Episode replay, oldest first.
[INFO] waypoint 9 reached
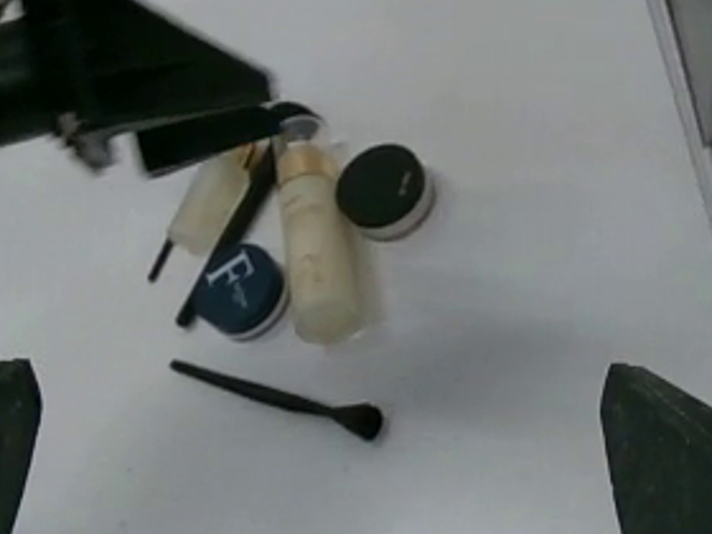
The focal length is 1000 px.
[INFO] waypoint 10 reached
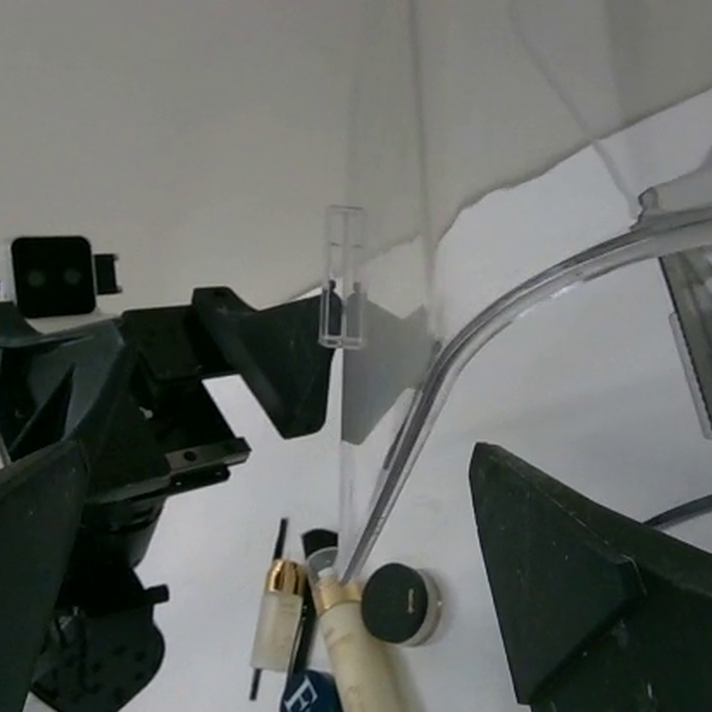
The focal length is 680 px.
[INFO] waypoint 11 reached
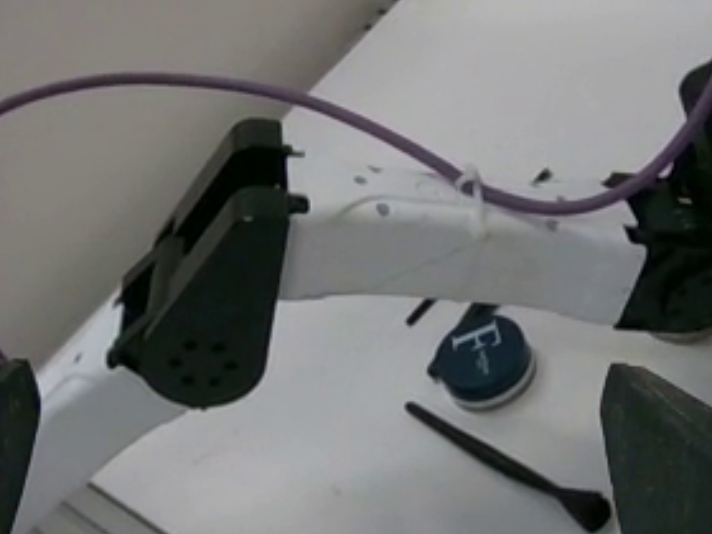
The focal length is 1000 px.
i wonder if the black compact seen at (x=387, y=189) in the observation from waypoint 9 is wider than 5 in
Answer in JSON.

{"estimate": false}

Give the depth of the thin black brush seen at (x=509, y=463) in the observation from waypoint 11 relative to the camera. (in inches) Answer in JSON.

{"estimate_in": 24.0}

